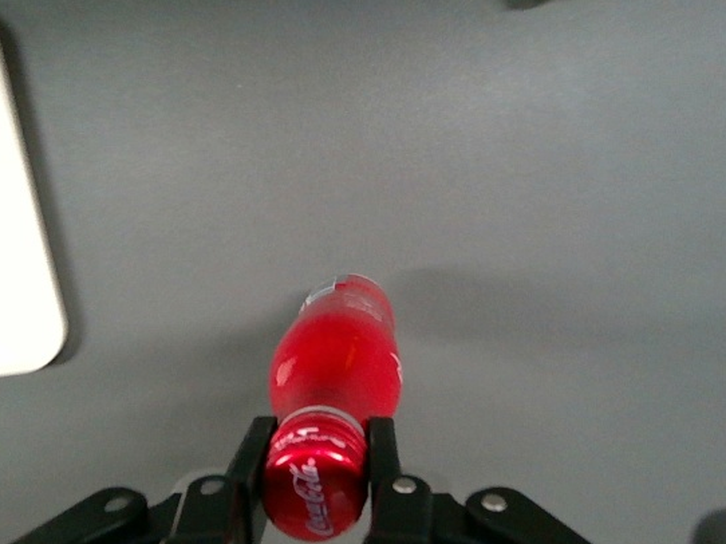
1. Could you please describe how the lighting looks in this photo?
The lighting is soft and rather dim, with faint shadows on the surface and the pale object at the left looking very bright.
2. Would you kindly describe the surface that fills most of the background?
It is a plain, smooth grey surface.
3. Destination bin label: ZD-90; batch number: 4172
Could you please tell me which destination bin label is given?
ZD-90
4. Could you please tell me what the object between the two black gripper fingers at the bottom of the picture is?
A red Coca-Cola bottle
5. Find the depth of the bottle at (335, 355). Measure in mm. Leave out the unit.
162
